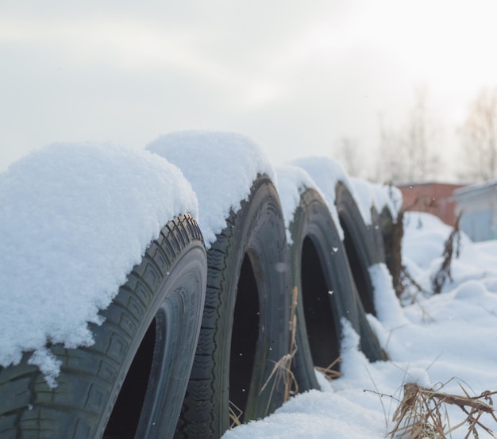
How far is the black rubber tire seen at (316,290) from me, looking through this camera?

About 2.345 m.

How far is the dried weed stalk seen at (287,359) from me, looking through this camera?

About 1.829 m.

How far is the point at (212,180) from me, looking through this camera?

About 1.631 m.

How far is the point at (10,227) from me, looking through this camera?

About 1.217 m.

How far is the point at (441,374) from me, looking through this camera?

About 2.161 m.

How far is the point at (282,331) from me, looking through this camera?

About 1.840 m.

